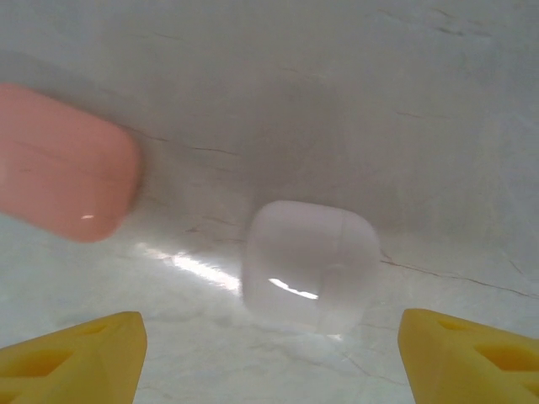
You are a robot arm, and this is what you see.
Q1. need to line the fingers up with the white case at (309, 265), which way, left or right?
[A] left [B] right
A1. B

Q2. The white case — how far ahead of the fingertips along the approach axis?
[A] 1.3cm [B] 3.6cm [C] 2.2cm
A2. B

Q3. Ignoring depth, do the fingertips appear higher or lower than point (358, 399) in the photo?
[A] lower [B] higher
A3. B

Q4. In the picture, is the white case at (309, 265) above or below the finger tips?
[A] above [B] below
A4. A

